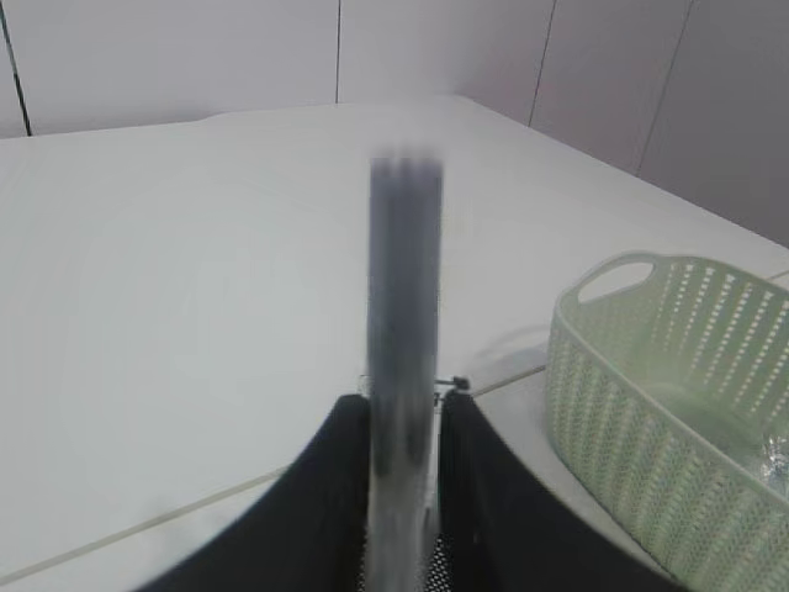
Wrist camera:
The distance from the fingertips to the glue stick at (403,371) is 0.016 m.
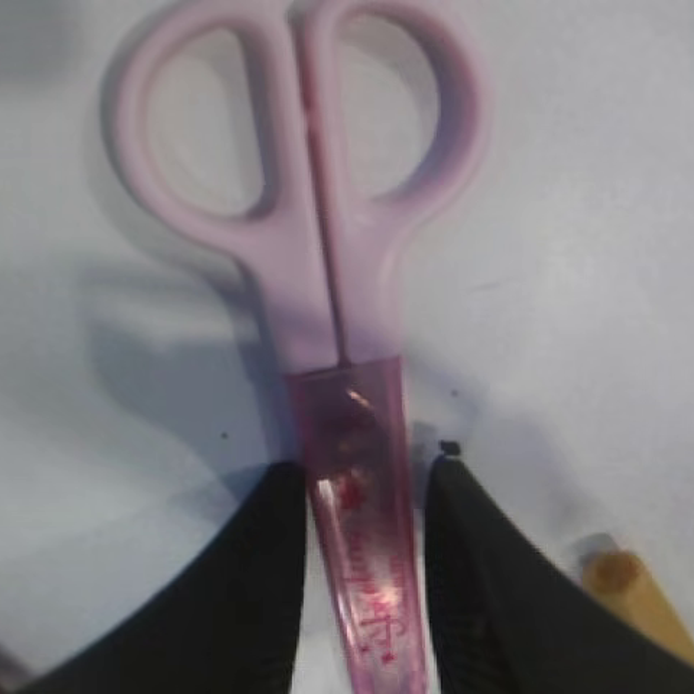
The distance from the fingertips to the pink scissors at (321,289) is 0.040 m.
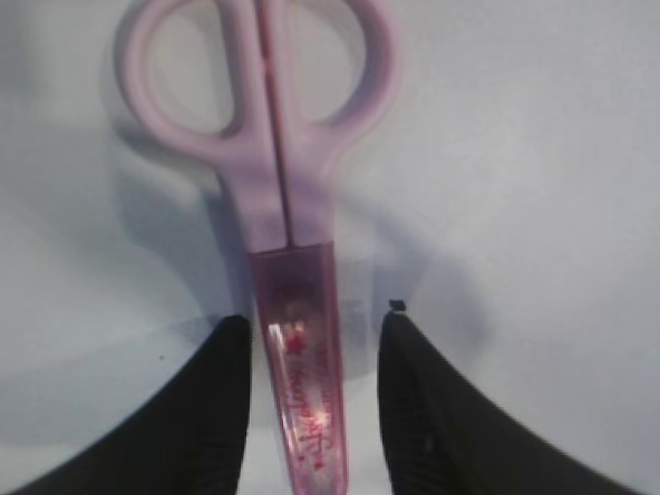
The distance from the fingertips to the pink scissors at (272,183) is 0.039 m.
